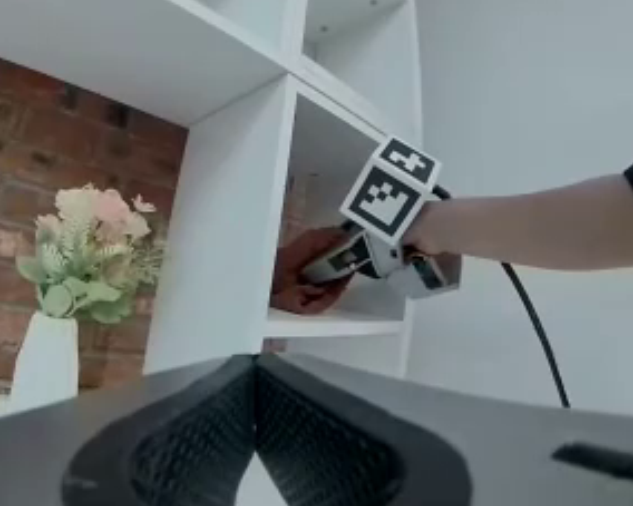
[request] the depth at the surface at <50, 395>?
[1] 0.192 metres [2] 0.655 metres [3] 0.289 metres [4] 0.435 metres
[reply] [3]
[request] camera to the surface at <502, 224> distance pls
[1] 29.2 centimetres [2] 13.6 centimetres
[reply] [1]
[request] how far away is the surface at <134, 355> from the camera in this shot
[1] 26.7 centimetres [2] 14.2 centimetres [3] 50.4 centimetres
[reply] [3]
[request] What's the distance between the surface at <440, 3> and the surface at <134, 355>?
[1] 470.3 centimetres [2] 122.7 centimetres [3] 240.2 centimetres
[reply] [2]
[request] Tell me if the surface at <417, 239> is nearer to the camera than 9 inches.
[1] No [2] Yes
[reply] [1]
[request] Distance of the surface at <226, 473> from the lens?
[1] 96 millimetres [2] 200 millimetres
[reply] [1]
